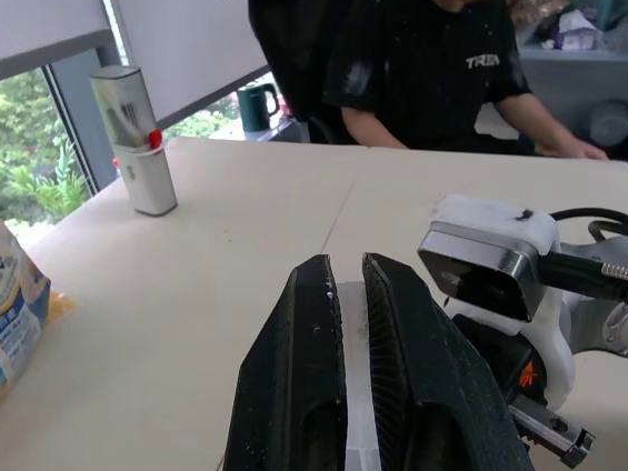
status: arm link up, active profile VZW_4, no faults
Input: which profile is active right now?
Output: The active profile is VZW_4.
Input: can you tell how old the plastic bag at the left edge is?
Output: No, the photo doesn't show how old the bag is.
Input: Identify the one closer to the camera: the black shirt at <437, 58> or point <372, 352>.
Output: Point <372, 352>.
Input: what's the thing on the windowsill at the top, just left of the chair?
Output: It's a dark green mug with a handle.
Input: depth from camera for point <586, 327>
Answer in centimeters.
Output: 23.3 centimeters.
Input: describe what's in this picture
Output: A wrist-camera view shows dark gripper fingers over a pale table, with another robot arm carrying a camera on the right, a white and silver container and a plastic bag on the left, and a seated person in a black shirt at the far side by a window.
